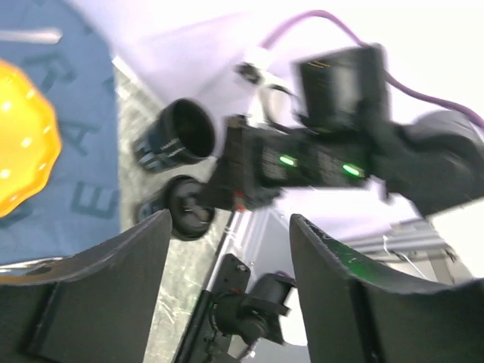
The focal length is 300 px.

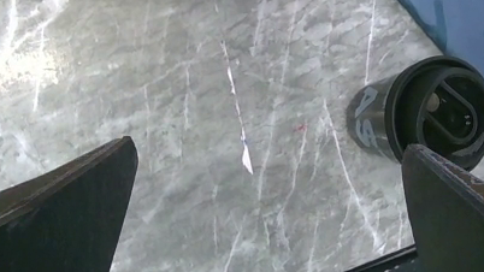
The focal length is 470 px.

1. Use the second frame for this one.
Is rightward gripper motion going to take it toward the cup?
yes
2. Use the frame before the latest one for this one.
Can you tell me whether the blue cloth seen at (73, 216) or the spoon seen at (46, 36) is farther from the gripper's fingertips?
spoon
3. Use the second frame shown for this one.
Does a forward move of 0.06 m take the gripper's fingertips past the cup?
no
